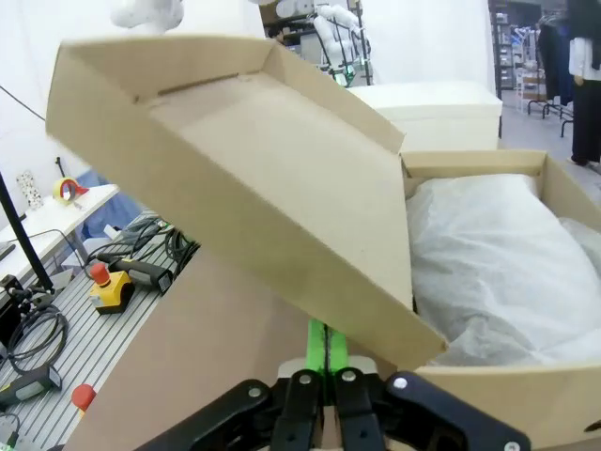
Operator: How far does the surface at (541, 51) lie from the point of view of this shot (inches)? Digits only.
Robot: 113.7
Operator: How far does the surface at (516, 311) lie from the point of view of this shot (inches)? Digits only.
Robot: 8.3
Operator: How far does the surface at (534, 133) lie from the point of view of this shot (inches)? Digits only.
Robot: 121.6
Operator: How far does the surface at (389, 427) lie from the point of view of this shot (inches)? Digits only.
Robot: 3.7
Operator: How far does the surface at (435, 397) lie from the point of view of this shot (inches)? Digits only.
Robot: 3.4
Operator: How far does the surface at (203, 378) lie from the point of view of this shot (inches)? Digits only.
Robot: 12.9
